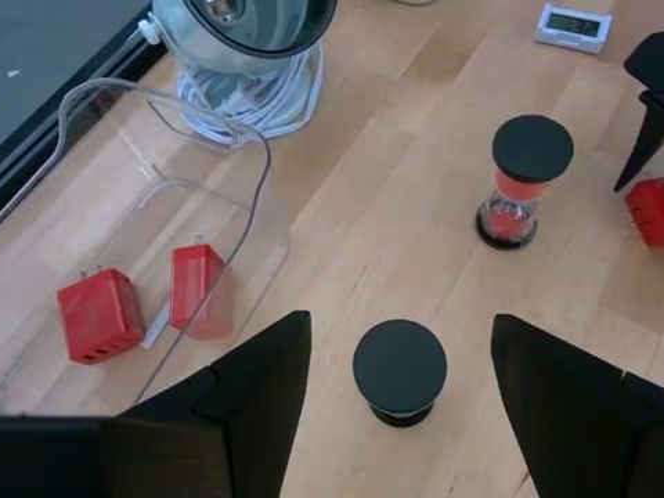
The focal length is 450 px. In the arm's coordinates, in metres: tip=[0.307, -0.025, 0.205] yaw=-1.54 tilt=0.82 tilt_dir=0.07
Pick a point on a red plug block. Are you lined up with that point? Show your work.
Red plug block: at (97, 302)
Where the gripper would land, going straight down: (390, 404)
Gap right in the image ~ -0.207 m
Gap up in the image ~ 0.081 m
Image right, in the arm's axes = (cos(yaw), sin(yaw)) = (cos(-1.54), sin(-1.54)) = (0.031, -1.000)
Image up, in the arm's axes = (-sin(yaw), cos(yaw)) = (1.000, 0.031)
Move = gap right * image right + gap up * image up = -0.207 * (0.031, -1.000) + 0.081 * (1.000, 0.031) = (0.075, 0.210) m
New position = tip + move = (0.307, -0.025) + (0.075, 0.210) = (0.382, 0.185) m
Length of the move = sqrt(0.075**2 + 0.210**2) = 0.223 m
Lined up (within 0.02 m)? 0.223 >= 0.02, so no
